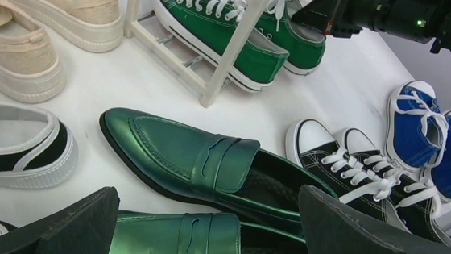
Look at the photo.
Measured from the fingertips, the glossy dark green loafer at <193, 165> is 21 centimetres away.
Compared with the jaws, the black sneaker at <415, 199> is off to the right.
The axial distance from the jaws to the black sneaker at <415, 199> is 15 centimetres.
